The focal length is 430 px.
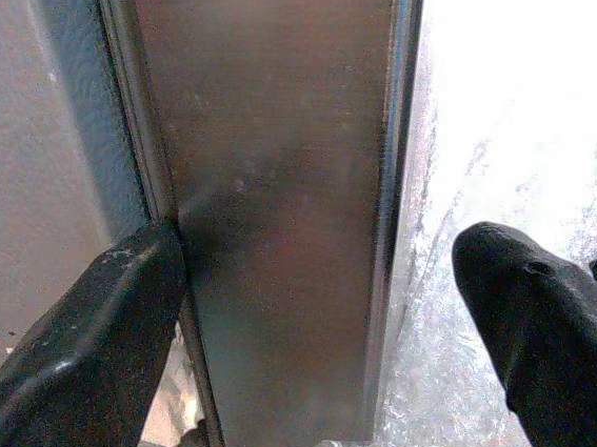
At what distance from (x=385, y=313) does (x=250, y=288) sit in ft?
0.109

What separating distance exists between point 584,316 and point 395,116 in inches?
1.73

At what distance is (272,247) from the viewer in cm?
9.4

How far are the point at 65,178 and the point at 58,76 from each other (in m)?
0.021

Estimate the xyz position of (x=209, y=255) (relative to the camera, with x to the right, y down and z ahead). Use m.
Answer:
(-0.020, 0.007, 0.096)

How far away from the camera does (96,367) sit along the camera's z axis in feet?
0.199

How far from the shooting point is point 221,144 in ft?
0.274

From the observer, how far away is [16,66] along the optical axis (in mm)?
77

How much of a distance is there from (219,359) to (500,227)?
0.248ft

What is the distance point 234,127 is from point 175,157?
0.046ft

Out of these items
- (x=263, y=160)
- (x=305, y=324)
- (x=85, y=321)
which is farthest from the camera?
(x=305, y=324)

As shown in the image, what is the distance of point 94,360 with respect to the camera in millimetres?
60

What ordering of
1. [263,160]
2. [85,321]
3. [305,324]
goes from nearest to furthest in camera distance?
1. [85,321]
2. [263,160]
3. [305,324]

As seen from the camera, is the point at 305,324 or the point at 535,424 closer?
the point at 535,424

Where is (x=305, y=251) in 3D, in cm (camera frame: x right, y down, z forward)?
(0.2, 0.6, 9.3)

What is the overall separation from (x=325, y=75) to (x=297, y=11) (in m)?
0.011

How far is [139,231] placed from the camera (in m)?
0.086

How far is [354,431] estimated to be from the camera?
13.0cm

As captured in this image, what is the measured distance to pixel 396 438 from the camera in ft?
0.472

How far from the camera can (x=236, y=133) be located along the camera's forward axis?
82mm

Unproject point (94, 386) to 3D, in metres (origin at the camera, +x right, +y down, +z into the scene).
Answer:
(-0.029, 0.023, 0.061)

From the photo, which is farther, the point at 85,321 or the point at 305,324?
the point at 305,324
